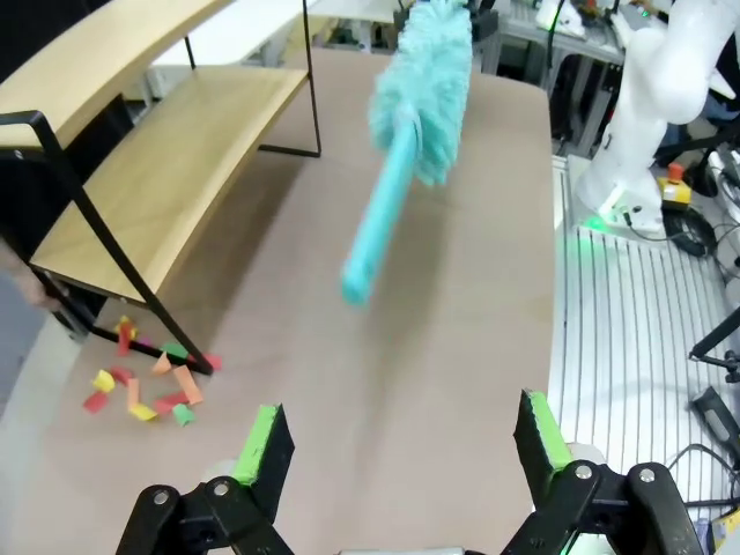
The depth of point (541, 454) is 0.10m.
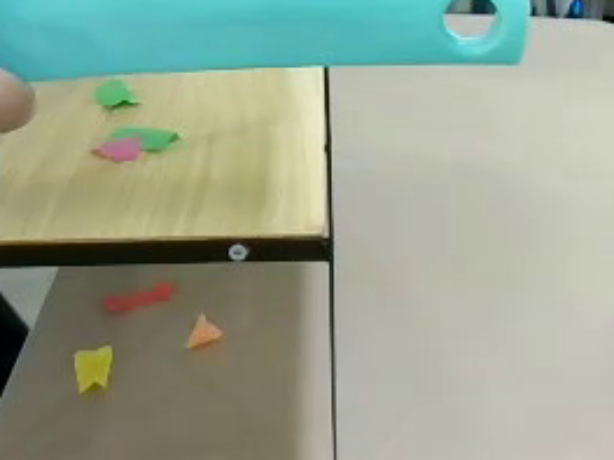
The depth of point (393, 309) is 0.57m.
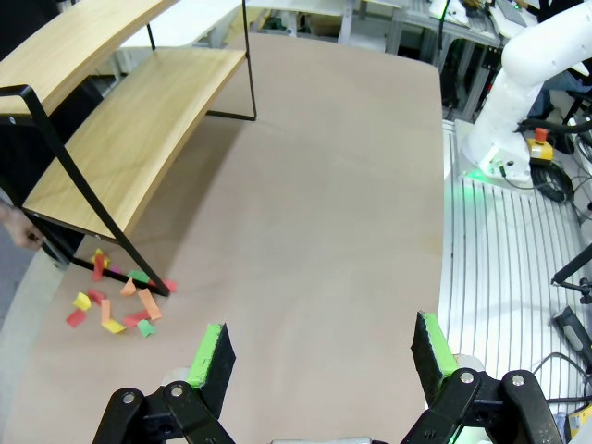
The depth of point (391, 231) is 0.53m.
